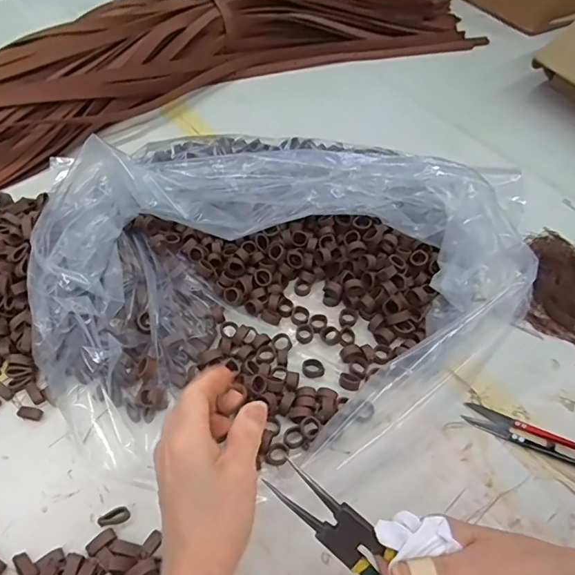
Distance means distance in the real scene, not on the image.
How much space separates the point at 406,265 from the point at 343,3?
525 millimetres

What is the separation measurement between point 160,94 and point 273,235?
328 millimetres

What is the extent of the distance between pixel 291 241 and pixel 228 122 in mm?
277

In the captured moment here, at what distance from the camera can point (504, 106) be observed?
0.819 m

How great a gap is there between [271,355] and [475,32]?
0.739m

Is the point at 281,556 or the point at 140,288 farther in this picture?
the point at 140,288

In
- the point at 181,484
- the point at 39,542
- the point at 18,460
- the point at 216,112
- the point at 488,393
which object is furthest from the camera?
the point at 216,112

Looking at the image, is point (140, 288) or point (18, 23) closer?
point (140, 288)

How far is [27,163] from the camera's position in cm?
62.6

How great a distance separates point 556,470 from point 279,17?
708mm

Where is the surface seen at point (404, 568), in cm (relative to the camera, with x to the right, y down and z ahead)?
(6.3, 15.4, 25.7)

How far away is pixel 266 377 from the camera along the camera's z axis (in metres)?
0.415

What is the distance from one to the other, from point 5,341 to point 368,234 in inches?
14.78

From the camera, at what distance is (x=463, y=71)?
0.853m

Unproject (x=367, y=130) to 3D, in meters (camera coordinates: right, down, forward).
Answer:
(0.127, -0.254, 0.841)

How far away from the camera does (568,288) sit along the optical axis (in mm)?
511

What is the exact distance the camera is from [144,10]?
708 mm

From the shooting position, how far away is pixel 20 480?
0.363 m

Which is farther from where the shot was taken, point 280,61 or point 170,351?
point 280,61

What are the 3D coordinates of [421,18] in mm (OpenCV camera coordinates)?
(220, -450, 894)

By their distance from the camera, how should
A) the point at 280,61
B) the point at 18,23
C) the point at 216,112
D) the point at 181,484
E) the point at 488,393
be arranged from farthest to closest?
the point at 18,23 > the point at 280,61 > the point at 216,112 > the point at 488,393 > the point at 181,484

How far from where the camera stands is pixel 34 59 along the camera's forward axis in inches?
25.64

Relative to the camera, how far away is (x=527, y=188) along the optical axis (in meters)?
0.625
